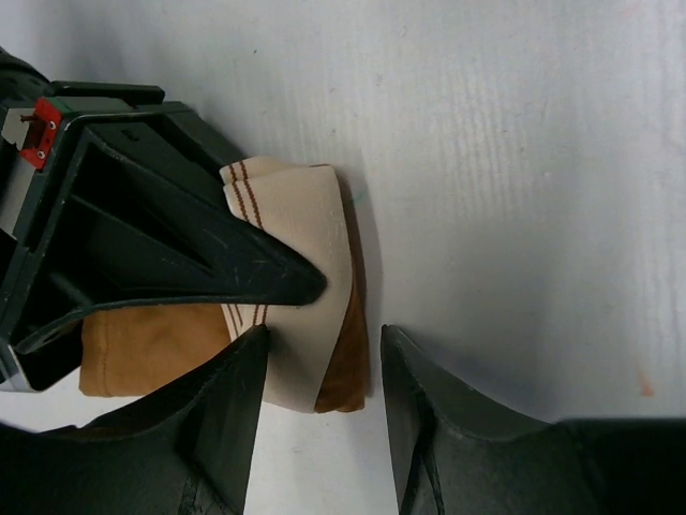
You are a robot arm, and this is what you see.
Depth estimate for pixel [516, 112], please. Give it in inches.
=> 4.6 in
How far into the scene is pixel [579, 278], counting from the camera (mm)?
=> 117 mm
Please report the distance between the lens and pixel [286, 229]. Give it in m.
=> 0.131 m
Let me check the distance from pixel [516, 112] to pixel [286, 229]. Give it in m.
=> 0.075 m
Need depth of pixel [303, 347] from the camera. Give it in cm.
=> 14.6 cm
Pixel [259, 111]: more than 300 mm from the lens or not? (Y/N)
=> N
